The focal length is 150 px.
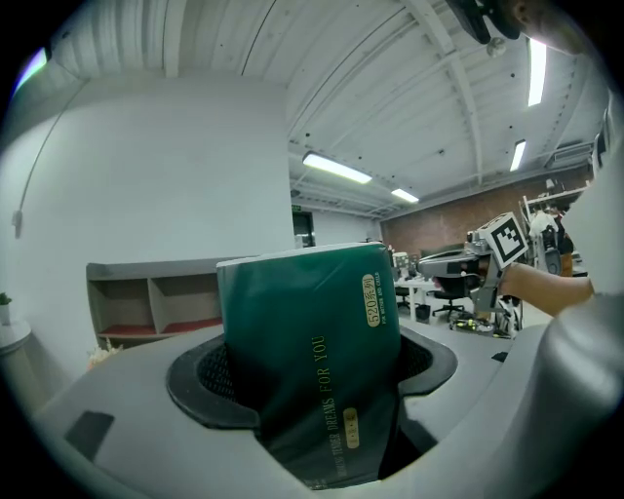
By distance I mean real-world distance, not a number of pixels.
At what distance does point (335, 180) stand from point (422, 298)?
285.9 centimetres

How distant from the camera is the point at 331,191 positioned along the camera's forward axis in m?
3.103

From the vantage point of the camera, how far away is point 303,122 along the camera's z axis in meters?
1.459

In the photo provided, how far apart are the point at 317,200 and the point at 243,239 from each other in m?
3.494

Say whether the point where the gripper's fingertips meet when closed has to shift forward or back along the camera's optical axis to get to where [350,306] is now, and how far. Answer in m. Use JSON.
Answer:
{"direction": "back", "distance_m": 0.038}

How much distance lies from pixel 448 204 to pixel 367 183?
9.493 ft

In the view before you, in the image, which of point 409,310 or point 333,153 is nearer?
point 333,153

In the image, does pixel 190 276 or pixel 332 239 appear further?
pixel 332 239

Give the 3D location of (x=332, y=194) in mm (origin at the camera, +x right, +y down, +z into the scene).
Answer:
(427, -1249, 3217)

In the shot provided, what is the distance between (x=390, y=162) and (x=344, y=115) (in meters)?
1.443

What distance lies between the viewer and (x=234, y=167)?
687mm

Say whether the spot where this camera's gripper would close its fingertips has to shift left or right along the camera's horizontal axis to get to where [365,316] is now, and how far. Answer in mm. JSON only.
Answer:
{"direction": "right", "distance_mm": 19}

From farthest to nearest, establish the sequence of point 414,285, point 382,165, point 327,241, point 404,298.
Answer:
point 327,241 → point 404,298 → point 382,165 → point 414,285

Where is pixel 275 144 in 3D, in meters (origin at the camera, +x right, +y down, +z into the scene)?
(-0.259, -0.698, 0.844)

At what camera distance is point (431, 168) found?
2423mm

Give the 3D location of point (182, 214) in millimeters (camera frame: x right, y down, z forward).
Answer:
(-603, -158, 534)

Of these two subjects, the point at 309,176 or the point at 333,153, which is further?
the point at 309,176

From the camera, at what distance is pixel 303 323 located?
0.230 ft

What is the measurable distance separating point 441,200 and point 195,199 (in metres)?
5.535

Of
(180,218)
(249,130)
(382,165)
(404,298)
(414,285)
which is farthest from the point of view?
(404,298)

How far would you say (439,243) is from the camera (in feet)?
12.459

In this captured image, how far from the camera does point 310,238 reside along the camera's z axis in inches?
159.05

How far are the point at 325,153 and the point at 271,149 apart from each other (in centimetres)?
160.0

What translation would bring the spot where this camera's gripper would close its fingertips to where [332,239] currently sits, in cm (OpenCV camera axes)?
(55.2, -34.8, 424.0)

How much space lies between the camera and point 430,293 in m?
3.182

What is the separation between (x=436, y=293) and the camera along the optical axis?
2007 mm

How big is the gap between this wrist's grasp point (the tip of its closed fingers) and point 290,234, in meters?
0.747
